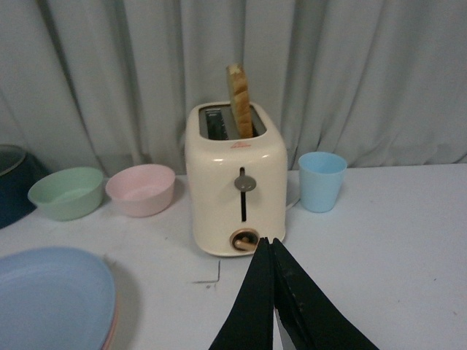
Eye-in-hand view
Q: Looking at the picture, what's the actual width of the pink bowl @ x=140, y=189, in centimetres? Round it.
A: Best guess: 11 centimetres.
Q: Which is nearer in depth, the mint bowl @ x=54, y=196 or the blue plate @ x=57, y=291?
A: That would be the blue plate.
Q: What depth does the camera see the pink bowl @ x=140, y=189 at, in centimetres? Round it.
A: Roughly 55 centimetres.
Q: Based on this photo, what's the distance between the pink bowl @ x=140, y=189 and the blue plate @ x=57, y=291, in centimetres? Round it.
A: About 23 centimetres apart.
